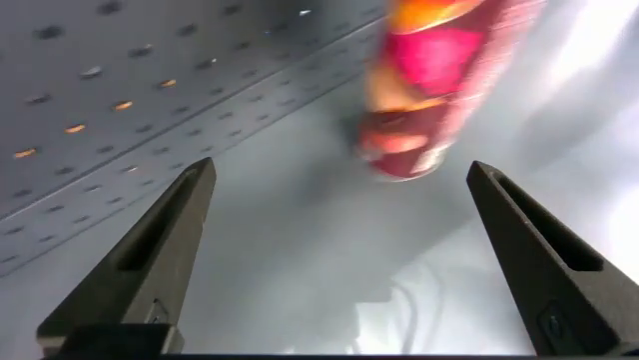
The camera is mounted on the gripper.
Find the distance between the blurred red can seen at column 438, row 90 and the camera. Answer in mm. 152 mm.
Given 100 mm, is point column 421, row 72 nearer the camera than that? No.
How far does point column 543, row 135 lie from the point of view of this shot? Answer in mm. 260 mm.
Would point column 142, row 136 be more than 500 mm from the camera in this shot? No.
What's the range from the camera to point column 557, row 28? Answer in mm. 309 mm.
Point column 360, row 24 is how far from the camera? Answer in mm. 241 mm.
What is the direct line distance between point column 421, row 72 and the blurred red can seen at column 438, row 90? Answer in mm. 14 mm.
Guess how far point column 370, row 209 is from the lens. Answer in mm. 246 mm.
